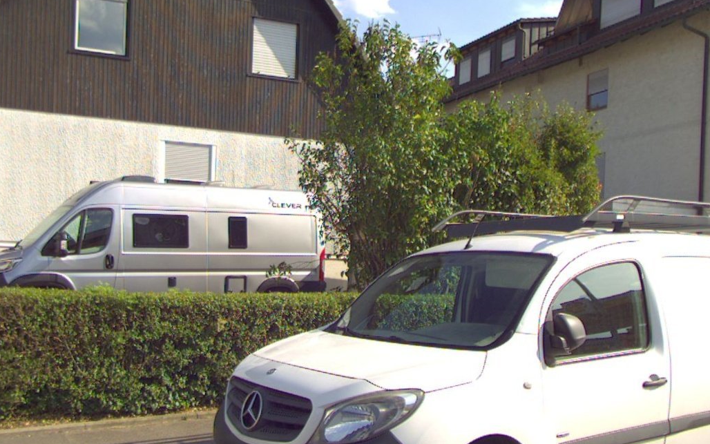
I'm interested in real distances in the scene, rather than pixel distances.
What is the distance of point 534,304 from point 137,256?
26.7 feet

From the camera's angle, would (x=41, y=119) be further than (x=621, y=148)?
No

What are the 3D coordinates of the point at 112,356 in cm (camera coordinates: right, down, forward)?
(-207, 110, 556)

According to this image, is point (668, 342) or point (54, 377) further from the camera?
point (54, 377)

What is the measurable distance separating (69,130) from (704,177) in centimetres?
1745

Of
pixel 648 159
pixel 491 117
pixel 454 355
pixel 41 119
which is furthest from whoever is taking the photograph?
pixel 648 159

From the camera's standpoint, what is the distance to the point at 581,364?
3877 mm

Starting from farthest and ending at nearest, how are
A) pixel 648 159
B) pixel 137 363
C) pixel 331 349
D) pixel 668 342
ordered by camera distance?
pixel 648 159 → pixel 137 363 → pixel 668 342 → pixel 331 349

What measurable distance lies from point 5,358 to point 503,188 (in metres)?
6.43

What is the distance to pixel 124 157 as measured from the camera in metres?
13.6

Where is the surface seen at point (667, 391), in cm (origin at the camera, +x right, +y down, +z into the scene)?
(186, 98, 428)

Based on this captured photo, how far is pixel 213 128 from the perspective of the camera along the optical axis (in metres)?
14.5

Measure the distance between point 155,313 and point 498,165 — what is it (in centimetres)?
534

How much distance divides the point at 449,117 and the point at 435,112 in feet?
0.65

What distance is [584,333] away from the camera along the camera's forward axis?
445cm

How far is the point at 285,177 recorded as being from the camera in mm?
15203

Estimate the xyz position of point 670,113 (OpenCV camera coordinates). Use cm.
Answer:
(942, -309, 2208)

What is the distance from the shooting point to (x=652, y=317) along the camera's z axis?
14.2 feet

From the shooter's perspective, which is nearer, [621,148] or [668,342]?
[668,342]

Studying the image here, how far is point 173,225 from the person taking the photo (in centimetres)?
1154

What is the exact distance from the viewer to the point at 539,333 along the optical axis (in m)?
3.68

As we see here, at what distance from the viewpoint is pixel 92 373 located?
534cm

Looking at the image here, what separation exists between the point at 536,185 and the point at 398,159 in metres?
2.55
